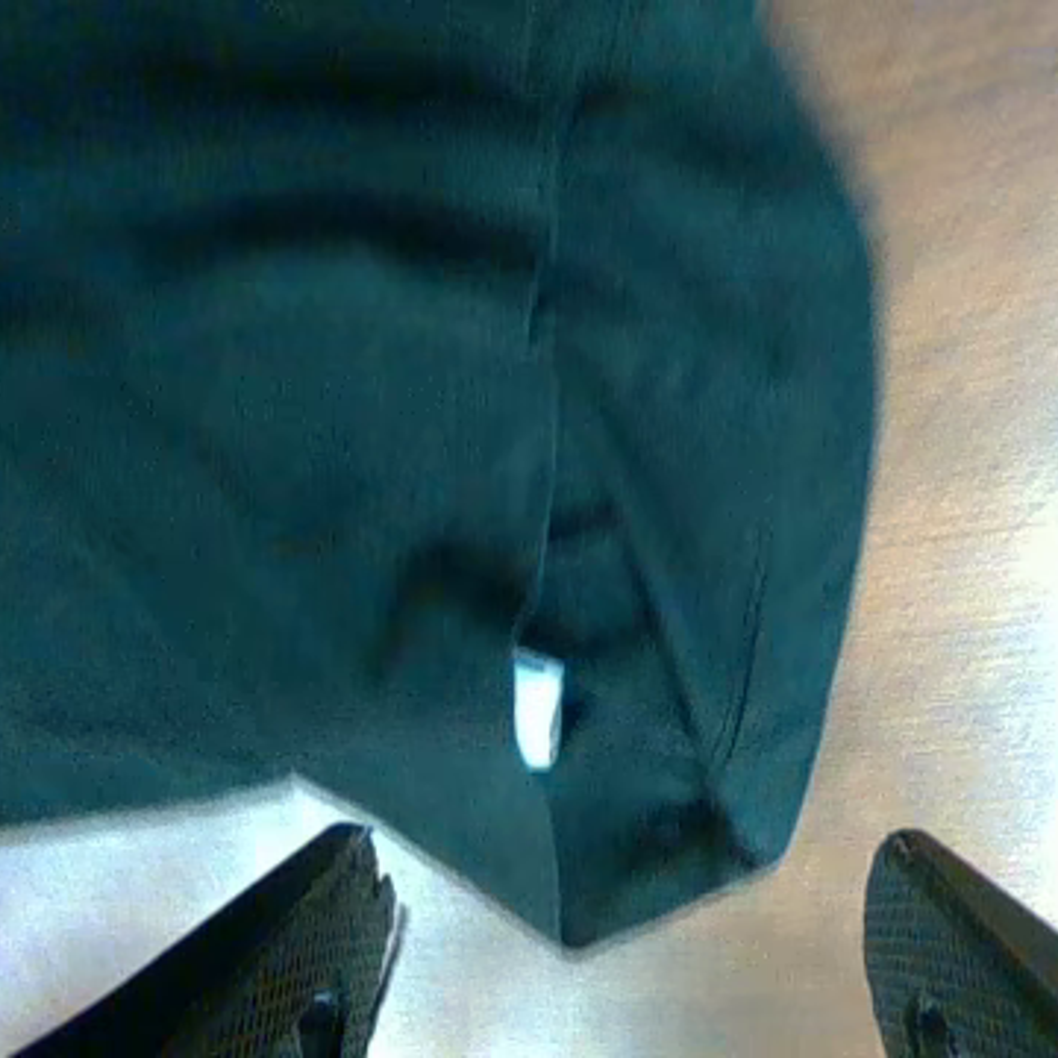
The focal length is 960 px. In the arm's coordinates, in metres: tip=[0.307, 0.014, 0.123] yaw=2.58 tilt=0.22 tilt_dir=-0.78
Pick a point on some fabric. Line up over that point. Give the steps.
Fabric: pixel (283, 333)
Going straight down, the gripper lands at: (753, 470)
Error right in the picture: about -0.112 m
Error up in the picture: about 0.025 m
Picture right, in the arm's axes = (cos(yaw), sin(yaw)) = (cos(2.58), sin(2.58)) = (-0.846, 0.533)
Picture up, in the arm's axes = (-sin(yaw), cos(yaw)) = (-0.533, -0.846)
Move = error right * picture right + error up * picture up = -0.112 * (-0.846, 0.533) + 0.025 * (-0.533, -0.846) = (0.081, -0.081) m
Goal = tip + move = (0.307, 0.014) + (0.081, -0.081) = (0.388, -0.067) m
Distance to move = sqrt(0.081^2 + (-0.081)^2) = 0.115 m
Lined up before the move (within 0.02 m)? 0.115 >= 0.02, so no
